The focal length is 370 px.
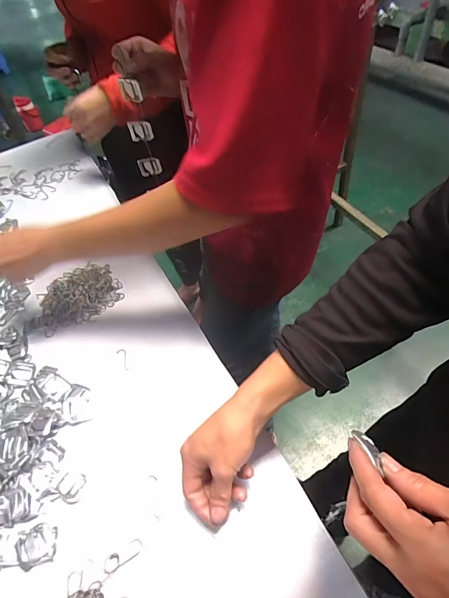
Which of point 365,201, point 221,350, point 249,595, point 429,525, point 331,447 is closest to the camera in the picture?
point 429,525

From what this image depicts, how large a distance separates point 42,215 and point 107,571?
621 millimetres

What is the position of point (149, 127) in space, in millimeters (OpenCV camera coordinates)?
(-112, -256, 549)

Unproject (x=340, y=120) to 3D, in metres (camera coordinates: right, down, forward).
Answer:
(0.155, -0.240, 0.496)

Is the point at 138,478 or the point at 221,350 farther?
the point at 221,350

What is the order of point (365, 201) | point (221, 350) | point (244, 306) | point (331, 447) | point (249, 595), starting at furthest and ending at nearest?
point (365, 201) > point (331, 447) > point (221, 350) > point (244, 306) > point (249, 595)

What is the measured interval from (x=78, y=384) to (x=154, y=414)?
112mm

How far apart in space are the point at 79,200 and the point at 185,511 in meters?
0.610

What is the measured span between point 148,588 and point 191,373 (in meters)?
0.224

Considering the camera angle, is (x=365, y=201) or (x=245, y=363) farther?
(x=365, y=201)

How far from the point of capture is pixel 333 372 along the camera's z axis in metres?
0.333

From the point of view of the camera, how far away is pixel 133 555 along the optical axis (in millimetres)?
362

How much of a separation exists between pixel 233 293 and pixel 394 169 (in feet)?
5.869

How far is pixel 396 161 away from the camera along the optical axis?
205.0 cm

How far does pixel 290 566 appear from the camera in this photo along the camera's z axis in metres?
0.344

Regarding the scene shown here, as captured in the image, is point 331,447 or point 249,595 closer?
point 249,595

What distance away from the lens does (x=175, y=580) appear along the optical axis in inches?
13.63

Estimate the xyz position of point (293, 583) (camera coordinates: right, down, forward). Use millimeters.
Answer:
(63, 259, 336)

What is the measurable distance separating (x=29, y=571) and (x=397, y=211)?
6.199 feet

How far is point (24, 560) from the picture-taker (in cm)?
36.2

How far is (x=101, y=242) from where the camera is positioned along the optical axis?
42.8 cm

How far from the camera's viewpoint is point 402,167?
2029 mm

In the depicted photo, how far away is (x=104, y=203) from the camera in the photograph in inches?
29.08
